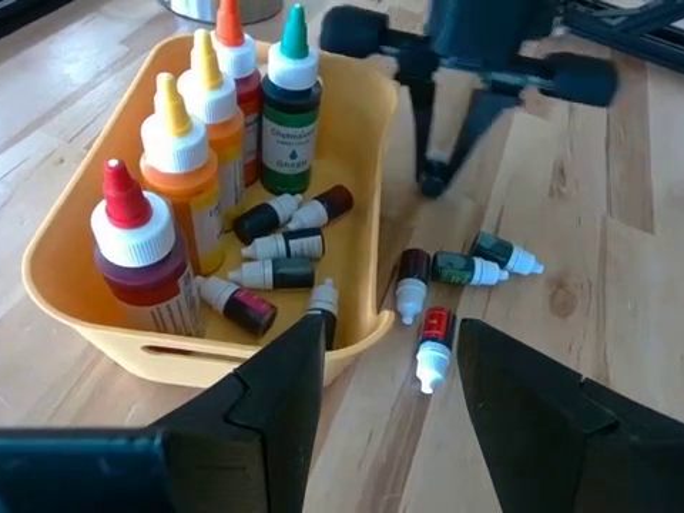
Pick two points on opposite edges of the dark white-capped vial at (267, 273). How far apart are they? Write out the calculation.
True span ≈ 5.0 cm
Opposite edges: (228, 273), (314, 273)
Span in pixels = 314 − 228 = 86 px
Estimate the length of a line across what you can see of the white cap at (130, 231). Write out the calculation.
True span ≈ 2.6 cm
Opposite edges: (96, 238), (171, 223)
Span in pixels = √((171 − 96)² + (238 − 223)²) = 76 px
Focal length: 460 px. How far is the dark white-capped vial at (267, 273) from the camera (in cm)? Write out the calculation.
Depth = focal length × true span ÷ span in pixels = 460 × 5.0 ÷ 86 = 26.7 cm
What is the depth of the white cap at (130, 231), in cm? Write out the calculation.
Depth = focal length × true span ÷ span in pixels = 460 × 2.6 ÷ 76 = 15.7 cm
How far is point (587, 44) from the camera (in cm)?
54.7
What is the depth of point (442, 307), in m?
0.269
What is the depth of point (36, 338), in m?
0.237
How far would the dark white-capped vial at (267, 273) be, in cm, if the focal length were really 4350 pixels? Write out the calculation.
Depth = focal length × true span ÷ span in pixels = 4350 × 5.0 ÷ 86 = 252.9 cm
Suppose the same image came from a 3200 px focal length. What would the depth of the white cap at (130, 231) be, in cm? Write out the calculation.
Depth = focal length × true span ÷ span in pixels = 3200 × 2.6 ÷ 76 = 109.5 cm
